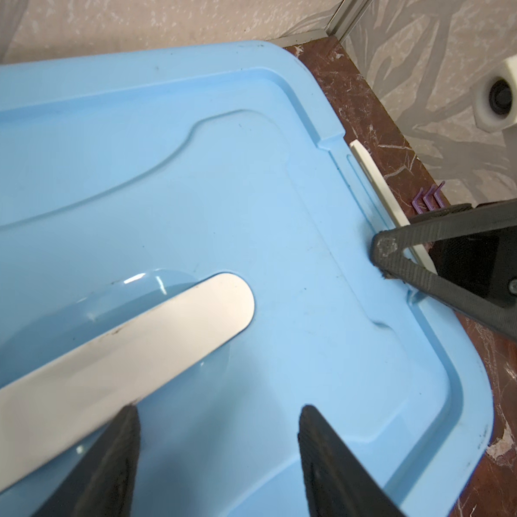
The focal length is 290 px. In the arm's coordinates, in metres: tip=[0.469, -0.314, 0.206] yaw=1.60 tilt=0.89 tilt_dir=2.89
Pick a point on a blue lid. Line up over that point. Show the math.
Blue lid: at (4, 189)
Spot straight below the gripper: (206, 420)
Error right in the image ≈ -0.078 m
Error up in the image ≈ 0.074 m
Image right, in the arm's axes = (cos(yaw), sin(yaw)) = (cos(1.60), sin(1.60)) = (-0.029, 1.000)
Image up, in the arm's axes = (-sin(yaw), cos(yaw)) = (-1.000, -0.029)
Move = error right · image right + error up · image up = -0.078 · (-0.029, 1.000) + 0.074 · (-1.000, -0.029) = (-0.072, -0.080) m
New position = tip + move = (0.469, -0.314) + (-0.072, -0.080) = (0.397, -0.394) m
Length of the move = √((-0.072)² + (-0.080)²) = 0.108 m
Lined up to begin with (within 0.02 m)? 0.108 ≥ 0.02, so no
